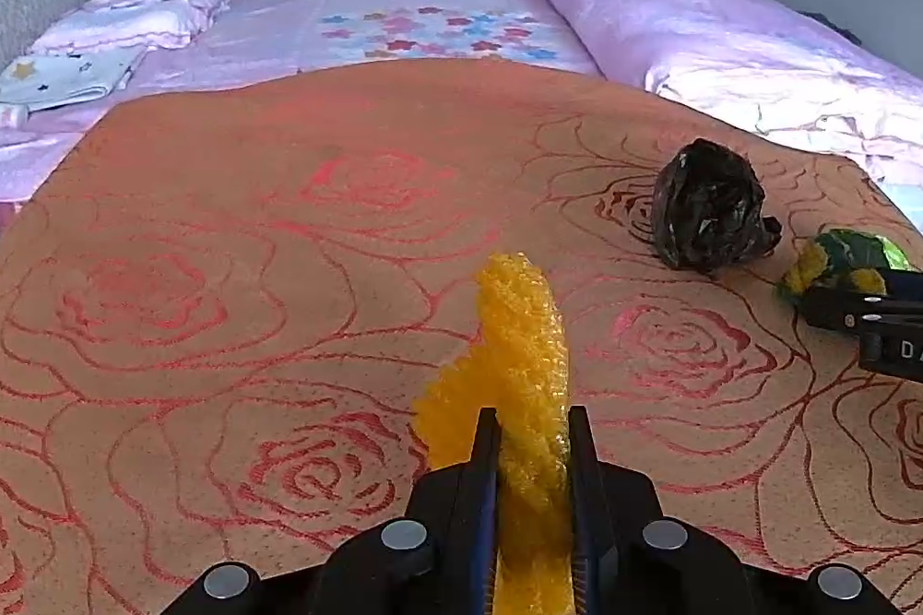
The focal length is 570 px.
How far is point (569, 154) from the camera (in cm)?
34.3
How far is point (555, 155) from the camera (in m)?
0.338
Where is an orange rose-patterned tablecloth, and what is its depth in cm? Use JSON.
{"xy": [205, 321], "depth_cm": 19.4}
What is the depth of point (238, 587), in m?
0.061
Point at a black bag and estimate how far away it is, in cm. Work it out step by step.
Position in the image: (712, 219)
Opposite edges: (677, 152), (730, 266)
Apparent size = √((730 - 677)² + (266 - 152)²) = 126 px
Actual size ≈ 6.0 cm
Distance = focal length · actual size / apparent size = 570 · 6.0 / 126 = 27.1 cm
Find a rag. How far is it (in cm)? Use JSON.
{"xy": [841, 266], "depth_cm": 24.5}
